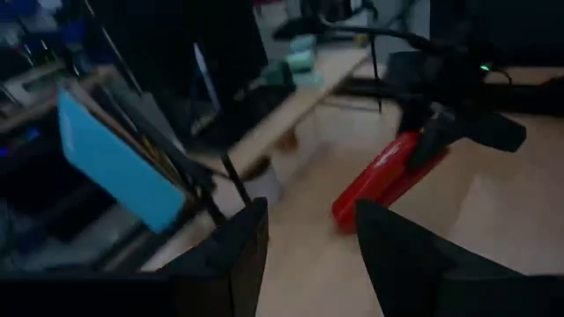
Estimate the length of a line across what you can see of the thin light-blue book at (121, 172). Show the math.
Real span ~ 22.6 cm
Edge pixels: (58, 117), (173, 218)
Apparent span = sqrt((173 - 58)**2 + (218 - 117)**2) = 153 px
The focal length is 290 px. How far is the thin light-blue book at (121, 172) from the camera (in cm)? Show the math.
Distance from the camera = focal length * real span / apparent span = 290 * 22.6 / 153 = 42.8 cm
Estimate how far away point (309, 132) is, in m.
0.683
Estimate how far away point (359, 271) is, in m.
0.385
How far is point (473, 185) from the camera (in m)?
0.436
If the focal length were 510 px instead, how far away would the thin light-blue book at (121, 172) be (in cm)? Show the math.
Distance from the camera = focal length * real span / apparent span = 510 * 22.6 / 153 = 75.3 cm
